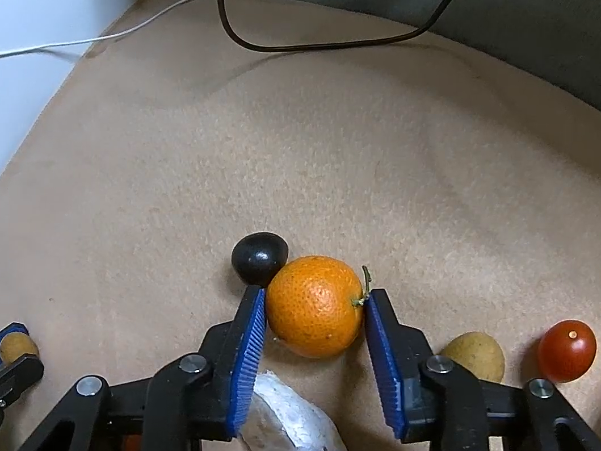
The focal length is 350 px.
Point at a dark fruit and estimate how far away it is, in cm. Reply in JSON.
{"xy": [259, 254], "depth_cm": 13.0}
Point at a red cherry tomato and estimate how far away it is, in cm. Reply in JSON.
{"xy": [568, 343], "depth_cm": 9.0}
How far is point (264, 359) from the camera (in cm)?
13.1
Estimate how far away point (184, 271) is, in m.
0.155
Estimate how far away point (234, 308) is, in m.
0.143
